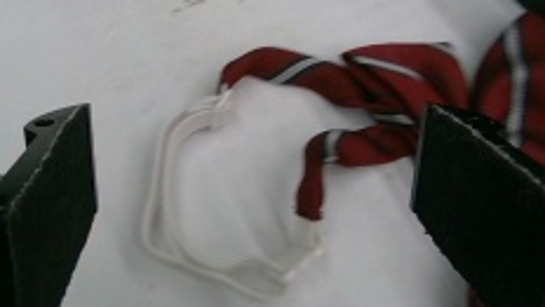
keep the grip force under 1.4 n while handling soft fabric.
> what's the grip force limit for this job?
1.4 n
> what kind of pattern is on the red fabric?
pale and dark stripes
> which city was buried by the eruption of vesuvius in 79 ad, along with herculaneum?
it was the roman city of pompeii.
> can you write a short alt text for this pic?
a dark red striped tie with a white strap lies on a white surface between two black gripper jaws.
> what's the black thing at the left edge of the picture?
it looks like one of the gripper's jaws.
> How far does the camera sit from the white elastic strap seen at [158, 212]? Reply in plain English.
The distance from the camera to the white elastic strap seen at [158, 212] is 17.4 cm.
> If you stretched a string from point [395, 165] straight to point [419, 261], how long would it be? Reply in plain English.
Measured in 3D, the distance from point [395, 165] to point [419, 261] is 3.6 cm.
